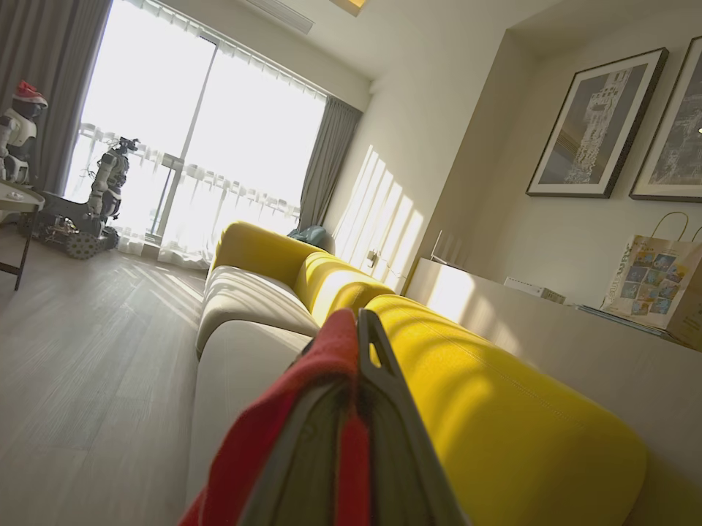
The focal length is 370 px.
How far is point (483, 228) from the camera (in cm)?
211.7
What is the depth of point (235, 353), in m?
1.240
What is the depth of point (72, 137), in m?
3.035
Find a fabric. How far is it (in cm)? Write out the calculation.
Location: (341, 115)
Edge pixels: (301, 229), (346, 103)
Apparent size = √((346 - 301)² + (229 - 103)²) = 134 px
Physical size ≈ 140.1 cm
Distance from the camera = focal length × physical size / apparent size = 370 × 140.1 / 134 = 386.8 cm
